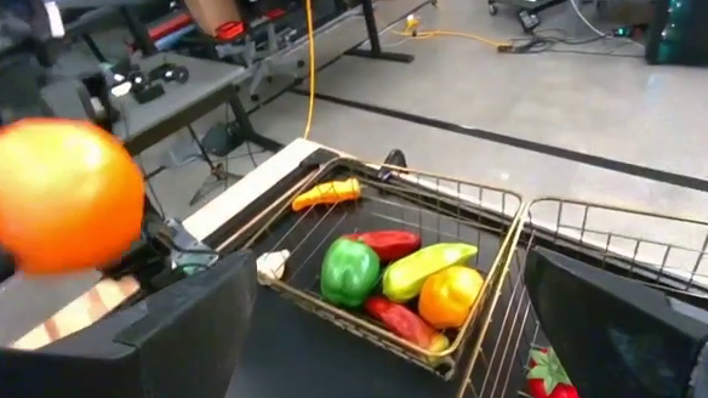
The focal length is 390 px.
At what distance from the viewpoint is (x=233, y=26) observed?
2209 millimetres

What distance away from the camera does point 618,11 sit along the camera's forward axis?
287.1 centimetres

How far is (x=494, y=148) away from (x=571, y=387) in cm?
181.1

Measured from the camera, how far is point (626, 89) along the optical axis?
2.171 metres

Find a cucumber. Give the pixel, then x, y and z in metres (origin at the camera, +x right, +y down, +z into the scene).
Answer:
[428,262], at (0.094, 0.080, 0.495)

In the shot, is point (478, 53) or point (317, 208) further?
point (478, 53)

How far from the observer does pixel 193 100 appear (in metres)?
0.902

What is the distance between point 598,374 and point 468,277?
36.3 centimetres

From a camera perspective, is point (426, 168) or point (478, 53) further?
point (478, 53)

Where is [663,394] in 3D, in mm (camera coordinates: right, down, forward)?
(51, 33, 64)

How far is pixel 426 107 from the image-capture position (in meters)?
2.539

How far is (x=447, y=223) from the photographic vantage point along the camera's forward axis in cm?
60.1

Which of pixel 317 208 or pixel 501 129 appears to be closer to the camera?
pixel 317 208

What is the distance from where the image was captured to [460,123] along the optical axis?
7.584 feet

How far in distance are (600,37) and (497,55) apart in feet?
2.323

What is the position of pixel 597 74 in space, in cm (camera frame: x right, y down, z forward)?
(149.0, -76.2, 236.3)

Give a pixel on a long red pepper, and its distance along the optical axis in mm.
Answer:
(383, 242), 560 mm

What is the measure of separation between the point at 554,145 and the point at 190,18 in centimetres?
216.2

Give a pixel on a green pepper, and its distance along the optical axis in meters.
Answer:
(350,271), 0.496 meters

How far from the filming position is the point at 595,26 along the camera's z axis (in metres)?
2.827
